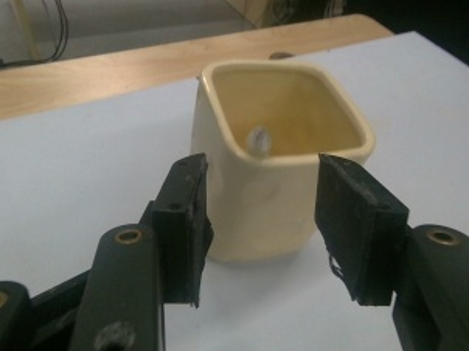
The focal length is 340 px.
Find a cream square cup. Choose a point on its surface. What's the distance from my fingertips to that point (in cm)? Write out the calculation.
Where the fingertips would meet: at (258, 183), depth ≈ 11.2 cm
Cream square cup: at (280, 97), depth ≈ 22.1 cm
Ahead = object depth - fingertip depth = 22.1 - 11.2 = 10.9 cm
Right of the fingertips ≈ 2.4 cm
Down from the fingertips ≈ -5.4 cm
Distance = √(ahead² + right² + down²) = √(10.9² + 2.4² + (-5.4)²) = 12.4 cm
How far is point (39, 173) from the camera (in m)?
0.26
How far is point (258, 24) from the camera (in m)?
1.84
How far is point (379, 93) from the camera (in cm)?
40.6
